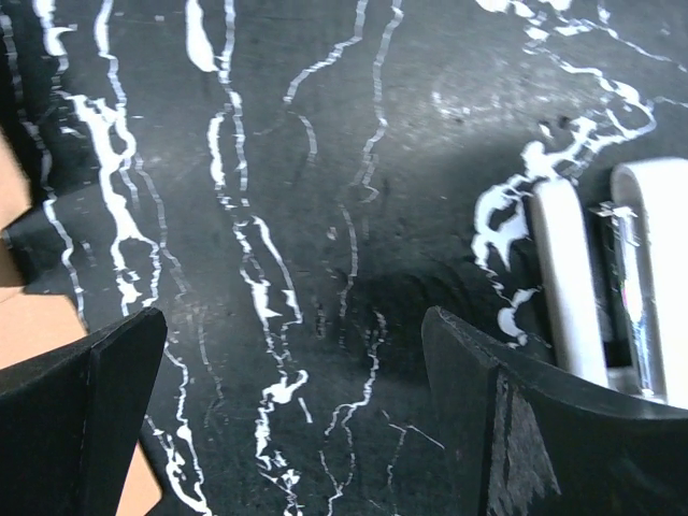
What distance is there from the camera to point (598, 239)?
0.14m

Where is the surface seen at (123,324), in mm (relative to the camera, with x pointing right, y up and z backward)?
(-59, -18, -120)

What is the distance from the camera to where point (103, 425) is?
0.10 metres

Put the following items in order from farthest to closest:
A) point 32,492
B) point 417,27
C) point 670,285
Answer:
point 417,27 → point 670,285 → point 32,492

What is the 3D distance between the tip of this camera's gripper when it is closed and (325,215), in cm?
4.2

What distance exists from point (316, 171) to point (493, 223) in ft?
0.21

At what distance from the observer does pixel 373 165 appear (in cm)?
16.1

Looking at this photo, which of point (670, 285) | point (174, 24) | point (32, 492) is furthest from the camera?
point (174, 24)

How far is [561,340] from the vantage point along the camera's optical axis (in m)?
0.14

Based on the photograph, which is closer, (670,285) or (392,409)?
(670,285)

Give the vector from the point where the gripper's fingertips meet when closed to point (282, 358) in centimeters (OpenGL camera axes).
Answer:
(-0.8, -2.1, -3.8)

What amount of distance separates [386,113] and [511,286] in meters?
0.07

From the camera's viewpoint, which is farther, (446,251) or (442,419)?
(446,251)

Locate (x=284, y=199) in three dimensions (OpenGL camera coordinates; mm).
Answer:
(-22, 22, -172)

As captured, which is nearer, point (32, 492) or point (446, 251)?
point (32, 492)

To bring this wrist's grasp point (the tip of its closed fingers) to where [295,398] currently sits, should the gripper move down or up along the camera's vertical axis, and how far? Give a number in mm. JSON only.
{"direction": "down", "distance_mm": 38}

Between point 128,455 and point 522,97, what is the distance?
0.15 metres

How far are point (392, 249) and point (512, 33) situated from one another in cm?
7.6

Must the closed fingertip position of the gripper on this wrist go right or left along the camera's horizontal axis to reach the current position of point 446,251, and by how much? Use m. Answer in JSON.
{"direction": "right", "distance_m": 0.052}

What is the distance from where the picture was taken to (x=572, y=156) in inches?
5.71

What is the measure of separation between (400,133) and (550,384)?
0.10m

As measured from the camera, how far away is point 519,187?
150mm

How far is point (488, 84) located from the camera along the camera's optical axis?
0.15 metres

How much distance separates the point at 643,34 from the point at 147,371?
170 millimetres

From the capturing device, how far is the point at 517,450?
8.4 cm

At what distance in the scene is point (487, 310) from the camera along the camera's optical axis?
161mm

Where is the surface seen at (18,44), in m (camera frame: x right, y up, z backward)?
(-0.139, 0.092, -0.190)
